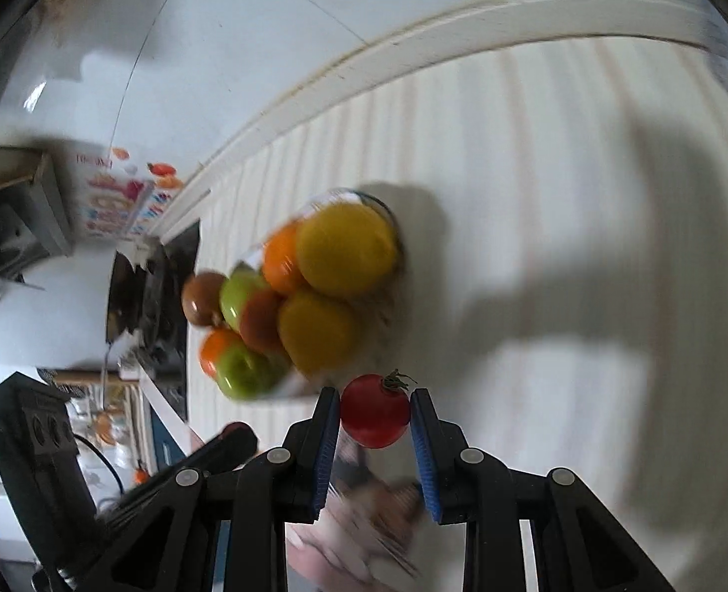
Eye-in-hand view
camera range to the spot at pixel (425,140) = 22.3 cm
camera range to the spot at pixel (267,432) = 31.1 cm
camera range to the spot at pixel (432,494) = 6.6 cm
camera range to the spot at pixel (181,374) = 52.4 cm
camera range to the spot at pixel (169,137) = 36.0 cm
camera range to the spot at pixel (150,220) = 74.5 cm
